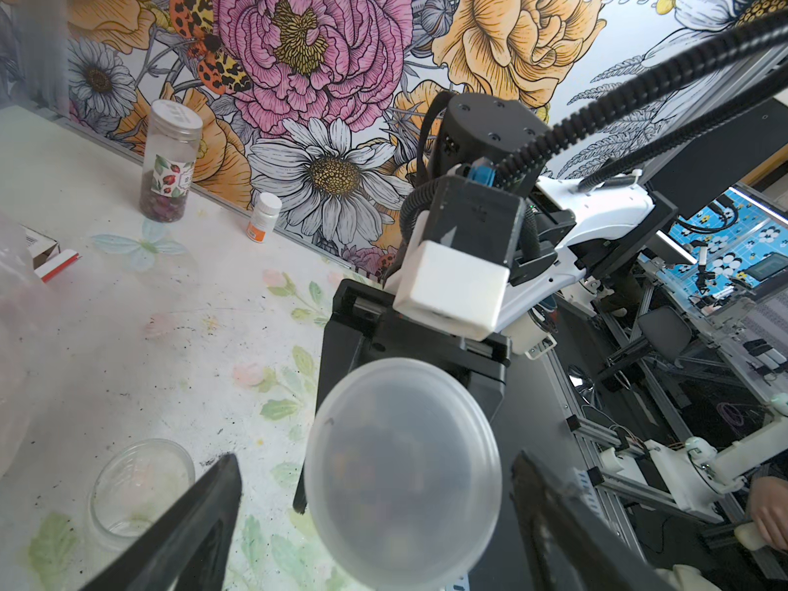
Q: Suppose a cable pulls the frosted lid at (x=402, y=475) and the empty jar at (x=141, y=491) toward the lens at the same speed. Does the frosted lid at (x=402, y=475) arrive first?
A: yes
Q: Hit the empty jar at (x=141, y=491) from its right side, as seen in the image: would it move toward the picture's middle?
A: no
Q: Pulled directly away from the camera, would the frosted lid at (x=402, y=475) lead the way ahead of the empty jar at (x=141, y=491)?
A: no
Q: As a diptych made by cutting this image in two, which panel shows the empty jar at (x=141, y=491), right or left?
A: left
